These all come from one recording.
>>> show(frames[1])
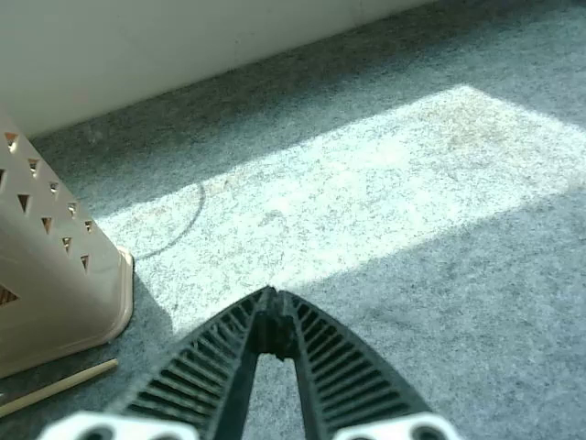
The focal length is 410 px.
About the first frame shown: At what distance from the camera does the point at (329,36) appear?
roughly 43.9 cm

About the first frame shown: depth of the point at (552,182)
roughly 26.1 cm

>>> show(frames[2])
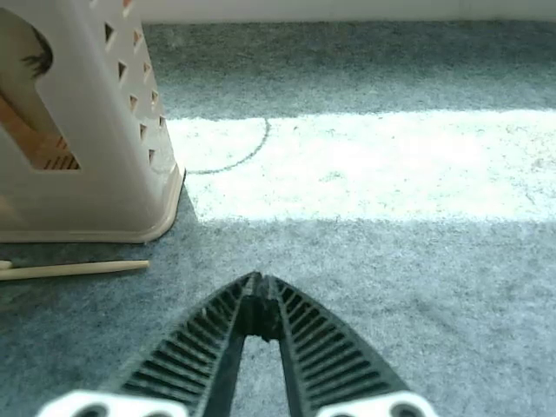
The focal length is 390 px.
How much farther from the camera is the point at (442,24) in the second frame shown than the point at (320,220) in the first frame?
12.3 cm

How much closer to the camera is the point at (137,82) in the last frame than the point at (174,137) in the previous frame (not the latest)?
18.8 cm

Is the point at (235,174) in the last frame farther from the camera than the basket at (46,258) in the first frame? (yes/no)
yes

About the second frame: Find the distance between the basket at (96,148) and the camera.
roughly 17.0 cm

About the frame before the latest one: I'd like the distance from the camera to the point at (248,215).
roughly 28.8 cm

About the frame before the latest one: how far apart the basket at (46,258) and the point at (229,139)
roughly 18.7 cm

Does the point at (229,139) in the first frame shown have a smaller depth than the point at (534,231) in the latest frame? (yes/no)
no

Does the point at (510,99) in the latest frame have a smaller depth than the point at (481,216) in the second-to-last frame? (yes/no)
no

